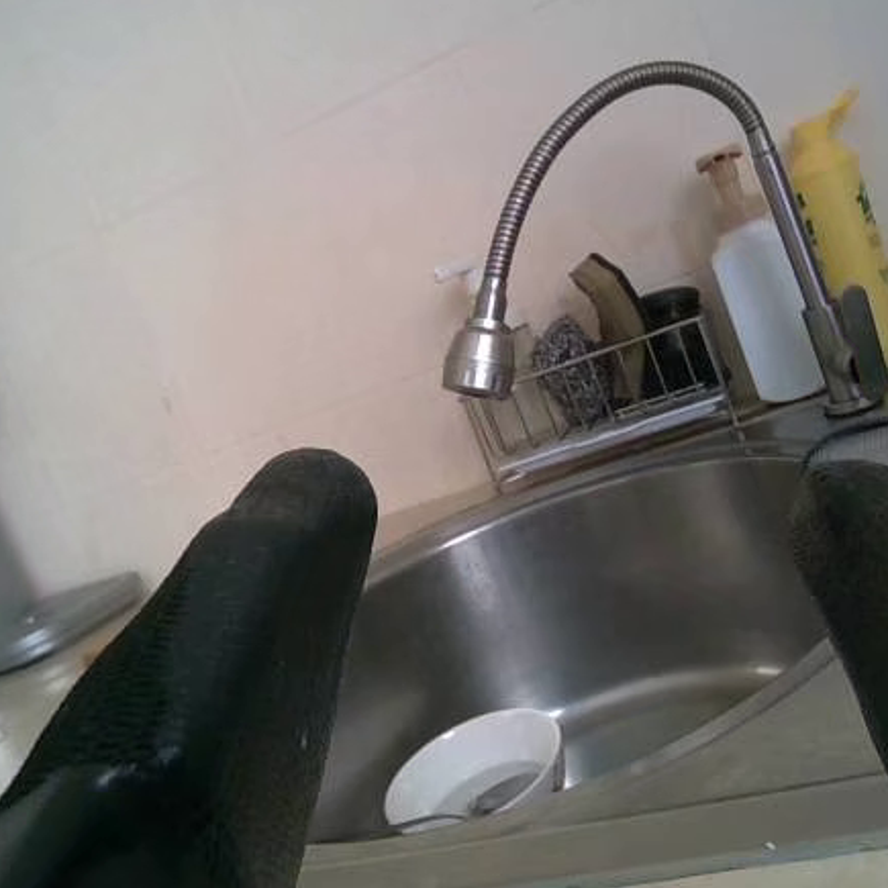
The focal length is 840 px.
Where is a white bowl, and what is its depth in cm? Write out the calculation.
Location: (474, 770)
Endpoints: (386, 792), (563, 744)
Apparent size = sqrt((563 - 386)^2 + (792 - 744)^2) = 183 px
Real size: about 11.7 cm
Depth = focal length * real size / apparent size = 840 * 11.7 / 183 = 53.7 cm
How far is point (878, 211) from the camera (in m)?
0.598
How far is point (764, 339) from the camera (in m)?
0.583
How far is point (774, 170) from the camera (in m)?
0.513
